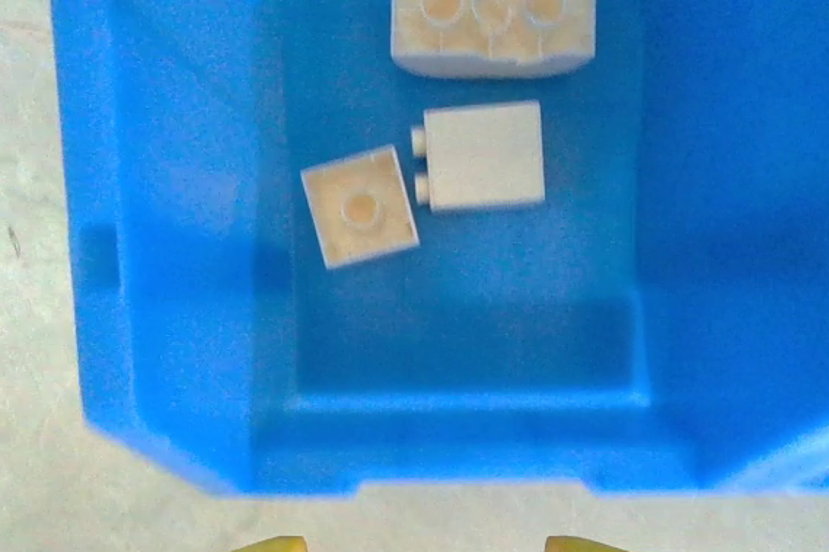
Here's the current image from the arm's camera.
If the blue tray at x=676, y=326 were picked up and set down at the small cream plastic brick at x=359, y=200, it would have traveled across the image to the left.
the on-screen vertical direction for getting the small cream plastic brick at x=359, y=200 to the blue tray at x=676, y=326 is down
